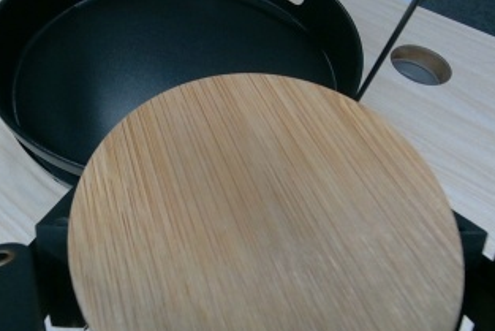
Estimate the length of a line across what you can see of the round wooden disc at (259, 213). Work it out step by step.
True size: about 7.7 cm
Opposite edges: (71, 214), (449, 212)
Size in the image = sqrt((449 - 71)^2 + (214 - 212)^2) = 378 px
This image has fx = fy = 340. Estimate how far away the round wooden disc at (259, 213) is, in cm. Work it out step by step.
Depth = focal length * true size / size in the image = 340 * 7.7 / 378 = 6.9 cm
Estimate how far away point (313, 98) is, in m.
0.085
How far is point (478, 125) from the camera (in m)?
0.252
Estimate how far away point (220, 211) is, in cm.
6.9
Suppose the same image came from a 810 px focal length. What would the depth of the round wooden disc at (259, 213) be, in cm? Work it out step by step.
Depth = focal length * true size / size in the image = 810 * 7.7 / 378 = 16.5 cm
